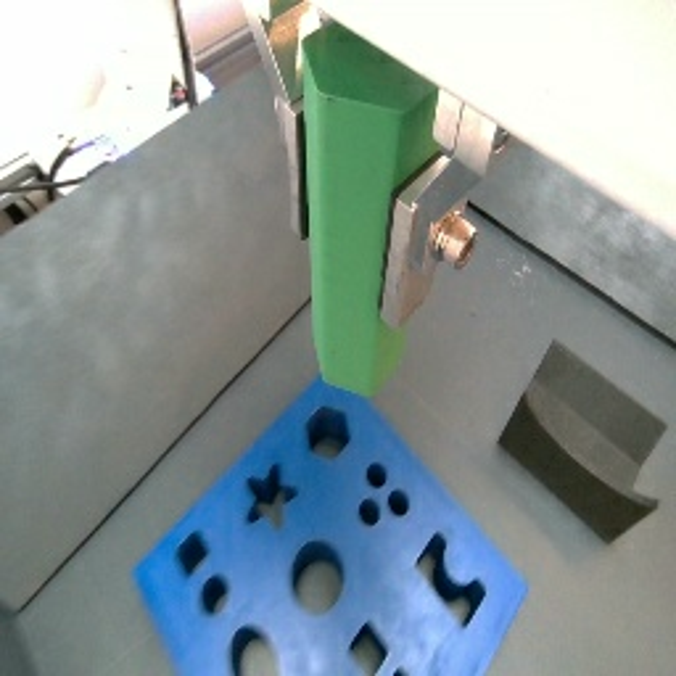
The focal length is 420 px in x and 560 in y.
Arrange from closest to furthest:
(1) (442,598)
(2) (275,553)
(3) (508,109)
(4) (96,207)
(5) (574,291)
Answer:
(3) (508,109), (2) (275,553), (1) (442,598), (4) (96,207), (5) (574,291)

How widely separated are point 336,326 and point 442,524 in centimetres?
23.7

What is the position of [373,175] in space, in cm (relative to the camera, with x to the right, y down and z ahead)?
(1.3, -3.6, 12.0)

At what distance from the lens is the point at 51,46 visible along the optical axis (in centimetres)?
67.6

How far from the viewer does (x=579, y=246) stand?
20.75 inches

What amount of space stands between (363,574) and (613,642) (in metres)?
0.223

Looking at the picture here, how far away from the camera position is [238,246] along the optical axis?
46.4 cm

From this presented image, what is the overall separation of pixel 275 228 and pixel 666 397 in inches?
18.28

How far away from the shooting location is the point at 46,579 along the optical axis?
1.215 feet

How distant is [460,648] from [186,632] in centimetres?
20.7

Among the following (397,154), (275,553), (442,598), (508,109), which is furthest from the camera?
(442,598)

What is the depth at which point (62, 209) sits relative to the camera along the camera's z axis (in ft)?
1.218

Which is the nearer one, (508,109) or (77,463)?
(508,109)

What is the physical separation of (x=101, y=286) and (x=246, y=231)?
0.156m

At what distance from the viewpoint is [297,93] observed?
13.5cm

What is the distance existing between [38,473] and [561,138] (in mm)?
436

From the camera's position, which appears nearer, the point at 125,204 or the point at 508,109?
the point at 508,109

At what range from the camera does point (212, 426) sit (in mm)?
446

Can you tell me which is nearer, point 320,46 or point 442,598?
point 320,46

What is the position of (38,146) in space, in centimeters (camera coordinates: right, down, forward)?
(-47.8, -23.9, 67.1)

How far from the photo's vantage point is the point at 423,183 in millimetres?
119

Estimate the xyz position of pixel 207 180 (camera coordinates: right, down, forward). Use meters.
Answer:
(-0.132, -0.129, 0.443)

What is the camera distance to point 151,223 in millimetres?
414
